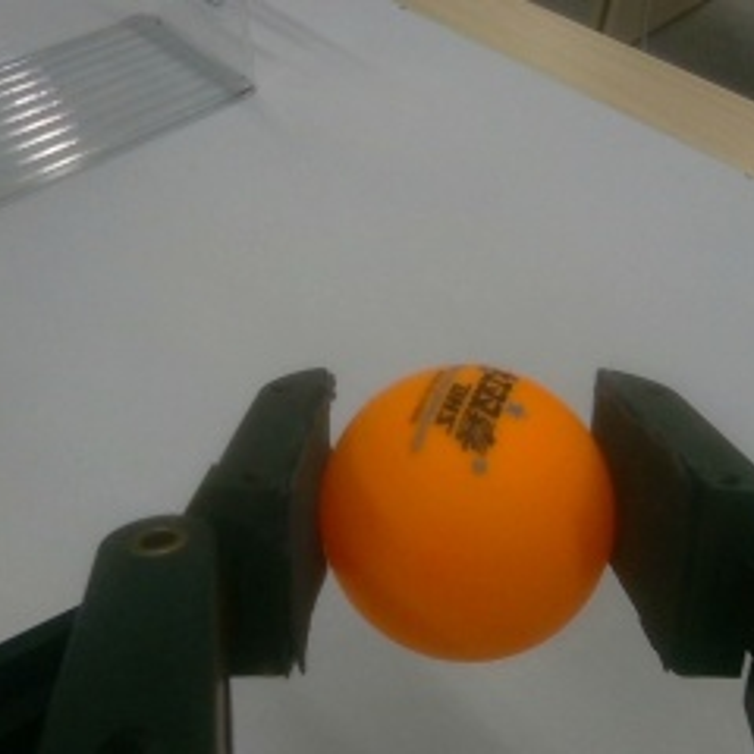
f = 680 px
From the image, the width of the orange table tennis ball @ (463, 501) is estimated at 3 centimeters.
